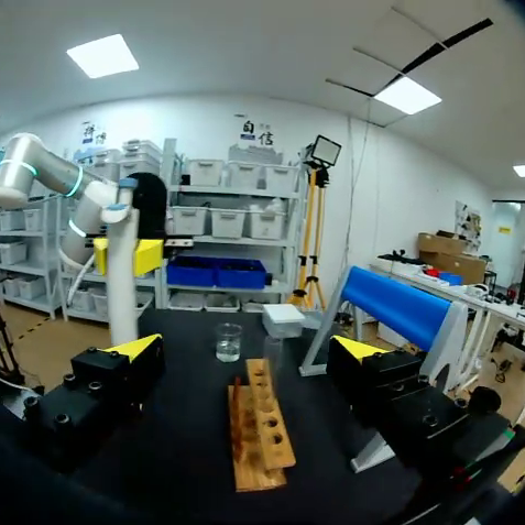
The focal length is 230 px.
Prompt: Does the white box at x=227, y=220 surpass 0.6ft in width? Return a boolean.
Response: true

